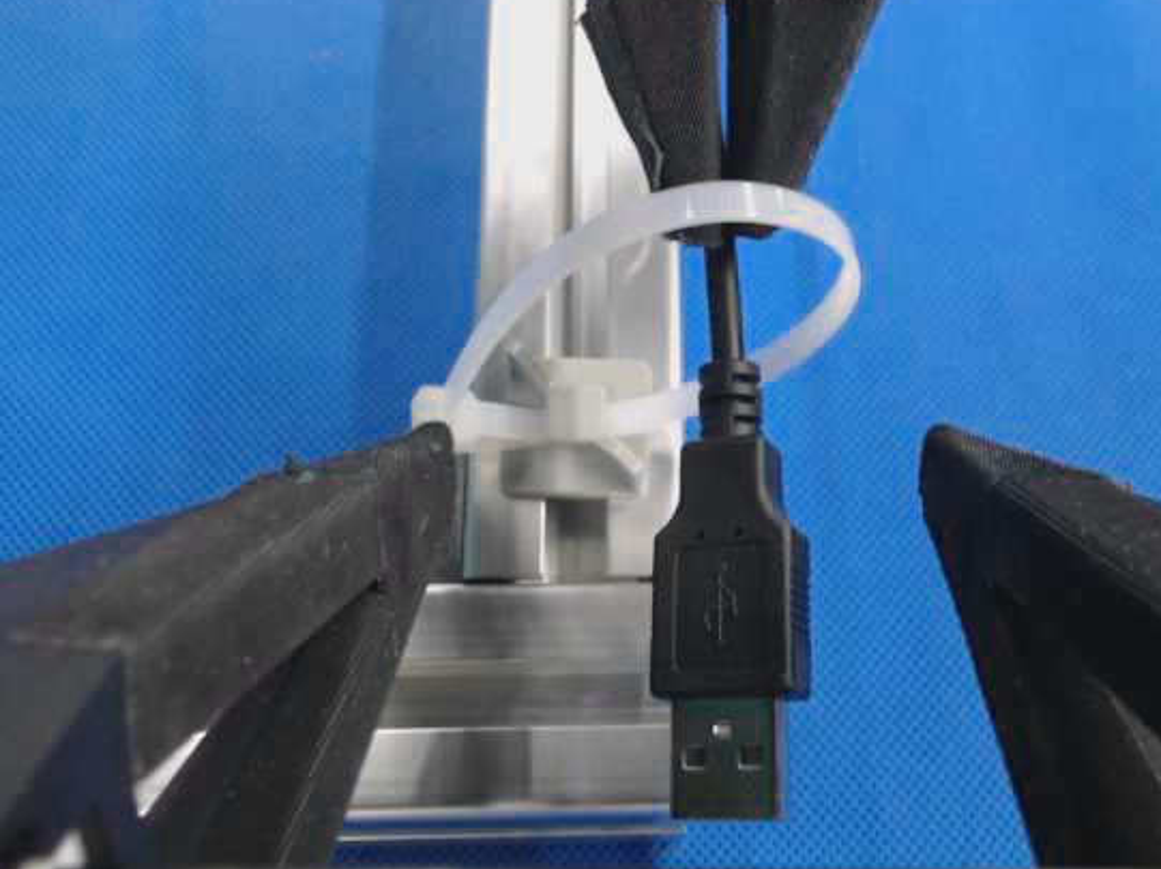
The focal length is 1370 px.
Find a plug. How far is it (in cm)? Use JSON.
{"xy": [732, 561], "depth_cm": 14.0}
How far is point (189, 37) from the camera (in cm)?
24.4
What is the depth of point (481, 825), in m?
0.17
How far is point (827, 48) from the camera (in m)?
0.13
